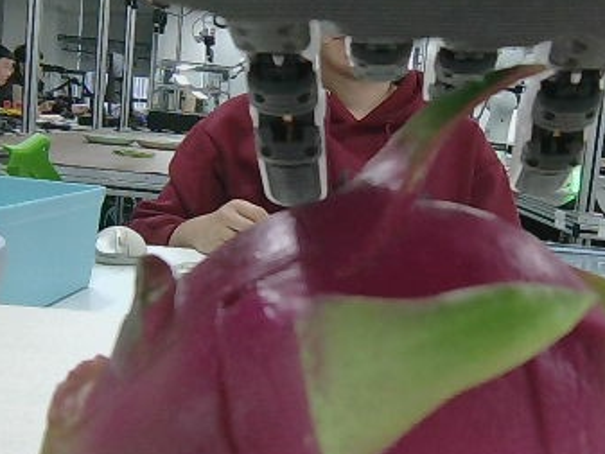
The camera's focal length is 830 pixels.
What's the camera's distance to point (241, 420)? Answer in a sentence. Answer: That's 13.3 cm.
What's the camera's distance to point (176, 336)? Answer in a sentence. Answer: That's 15.1 cm.
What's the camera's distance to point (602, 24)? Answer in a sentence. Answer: That's 9.7 cm.
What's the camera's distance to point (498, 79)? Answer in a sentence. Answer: That's 17.4 cm.
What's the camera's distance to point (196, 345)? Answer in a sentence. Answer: That's 14.5 cm.
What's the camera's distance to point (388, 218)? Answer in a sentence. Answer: That's 16.1 cm.
